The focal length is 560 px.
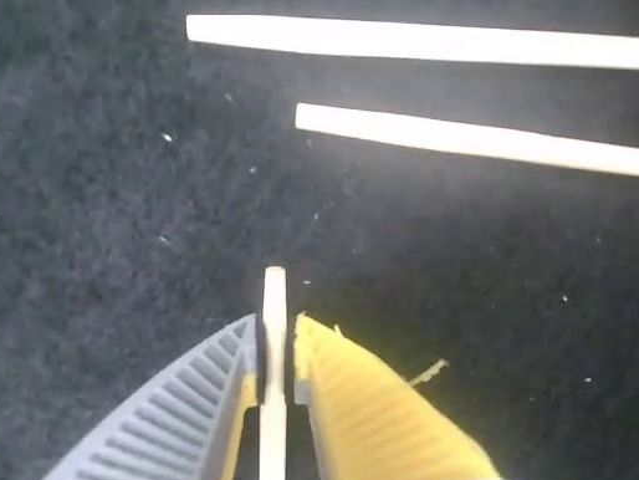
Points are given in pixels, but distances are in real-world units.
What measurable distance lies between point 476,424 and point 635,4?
0.098m

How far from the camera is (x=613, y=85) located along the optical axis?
0.119m

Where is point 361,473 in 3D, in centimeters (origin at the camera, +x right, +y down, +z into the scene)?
(0.6, 3.5, 8.5)

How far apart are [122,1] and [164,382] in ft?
0.228

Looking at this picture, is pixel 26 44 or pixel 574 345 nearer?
pixel 26 44

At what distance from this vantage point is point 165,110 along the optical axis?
110 millimetres

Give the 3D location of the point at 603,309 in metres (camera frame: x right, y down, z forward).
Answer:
(0.066, 0.016, 0.131)

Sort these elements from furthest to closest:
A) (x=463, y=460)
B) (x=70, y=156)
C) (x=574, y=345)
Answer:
(x=574, y=345) > (x=70, y=156) > (x=463, y=460)

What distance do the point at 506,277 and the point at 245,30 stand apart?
3.00 inches

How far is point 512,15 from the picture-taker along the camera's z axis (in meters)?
0.113

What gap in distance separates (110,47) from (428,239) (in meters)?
0.074

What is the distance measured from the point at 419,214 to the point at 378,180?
1.2 cm

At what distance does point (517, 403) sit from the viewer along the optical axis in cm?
13.5

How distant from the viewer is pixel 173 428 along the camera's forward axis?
0.301ft

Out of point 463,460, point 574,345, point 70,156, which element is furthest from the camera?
point 574,345

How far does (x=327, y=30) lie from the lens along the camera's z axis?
110 mm

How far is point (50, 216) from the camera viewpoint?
0.113m

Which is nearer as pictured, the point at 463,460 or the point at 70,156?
the point at 463,460

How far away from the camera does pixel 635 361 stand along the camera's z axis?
13.6 cm

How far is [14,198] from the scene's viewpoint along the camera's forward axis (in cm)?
11.1

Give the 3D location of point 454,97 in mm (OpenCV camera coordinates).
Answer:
(28, -29, 116)

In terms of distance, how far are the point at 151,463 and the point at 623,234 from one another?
109mm
